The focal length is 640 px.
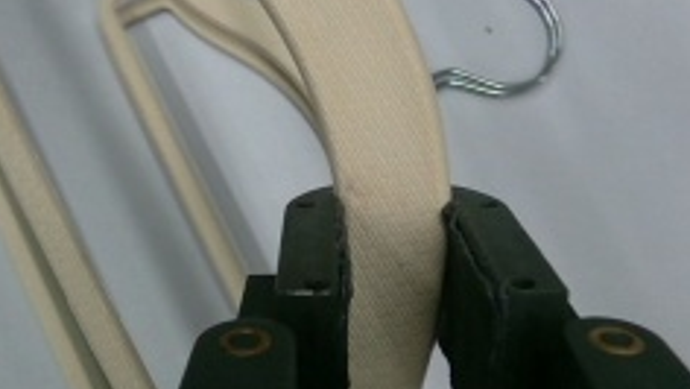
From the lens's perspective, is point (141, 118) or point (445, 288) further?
point (141, 118)

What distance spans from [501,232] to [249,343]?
3.5cm

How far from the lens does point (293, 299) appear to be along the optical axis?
0.226 ft

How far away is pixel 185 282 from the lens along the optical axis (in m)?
0.208

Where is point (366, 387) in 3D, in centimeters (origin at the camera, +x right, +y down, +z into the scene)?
(0.3, 2.8, 9.2)

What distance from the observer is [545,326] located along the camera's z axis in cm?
7.1

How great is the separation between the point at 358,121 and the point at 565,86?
0.581 ft

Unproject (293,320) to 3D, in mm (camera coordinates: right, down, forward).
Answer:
(-6, 14, 70)

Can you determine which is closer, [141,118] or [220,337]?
[220,337]

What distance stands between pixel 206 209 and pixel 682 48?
0.190 meters

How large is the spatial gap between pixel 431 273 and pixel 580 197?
0.529 ft

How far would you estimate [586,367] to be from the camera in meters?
0.064

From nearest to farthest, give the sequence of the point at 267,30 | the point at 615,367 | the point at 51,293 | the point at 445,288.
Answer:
the point at 615,367 → the point at 445,288 → the point at 51,293 → the point at 267,30

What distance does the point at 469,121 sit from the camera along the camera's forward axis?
231 millimetres

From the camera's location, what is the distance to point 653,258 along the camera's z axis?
0.228m

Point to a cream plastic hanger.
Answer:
[361, 39]

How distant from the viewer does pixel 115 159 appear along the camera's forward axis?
0.214 metres

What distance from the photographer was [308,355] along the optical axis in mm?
71
